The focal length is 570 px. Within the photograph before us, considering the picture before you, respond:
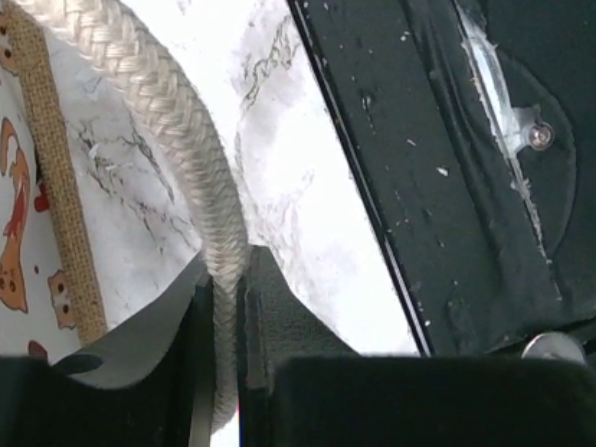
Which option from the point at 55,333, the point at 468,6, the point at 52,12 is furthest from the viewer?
the point at 468,6

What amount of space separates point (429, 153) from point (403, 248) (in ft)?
0.141

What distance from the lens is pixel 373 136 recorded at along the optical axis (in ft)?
0.804

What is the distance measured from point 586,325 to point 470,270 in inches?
2.30

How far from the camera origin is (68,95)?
0.229 metres

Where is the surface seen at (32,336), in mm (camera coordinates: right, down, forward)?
(-94, 40, 196)

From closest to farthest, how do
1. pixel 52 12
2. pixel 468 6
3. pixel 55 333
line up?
1. pixel 52 12
2. pixel 55 333
3. pixel 468 6

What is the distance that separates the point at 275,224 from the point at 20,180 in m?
0.104

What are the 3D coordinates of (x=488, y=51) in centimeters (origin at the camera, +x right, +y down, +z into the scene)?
(8.1, -7.3, 24.0)

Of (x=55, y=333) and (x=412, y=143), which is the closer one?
(x=55, y=333)

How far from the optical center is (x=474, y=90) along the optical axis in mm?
246

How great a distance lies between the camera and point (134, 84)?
0.080 metres

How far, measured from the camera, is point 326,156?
0.244m

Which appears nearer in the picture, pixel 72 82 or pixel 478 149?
pixel 72 82

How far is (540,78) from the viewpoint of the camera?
0.245 metres

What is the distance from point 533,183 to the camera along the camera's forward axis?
0.826 ft

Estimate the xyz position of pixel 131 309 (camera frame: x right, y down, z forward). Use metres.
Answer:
(-0.073, 0.037, 0.246)

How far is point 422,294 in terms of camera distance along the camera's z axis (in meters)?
0.257

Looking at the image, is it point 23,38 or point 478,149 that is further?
point 478,149

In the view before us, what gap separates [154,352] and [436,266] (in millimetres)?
194

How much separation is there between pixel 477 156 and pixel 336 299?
0.287 ft

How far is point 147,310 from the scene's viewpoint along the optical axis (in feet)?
0.323

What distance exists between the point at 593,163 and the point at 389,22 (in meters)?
0.109
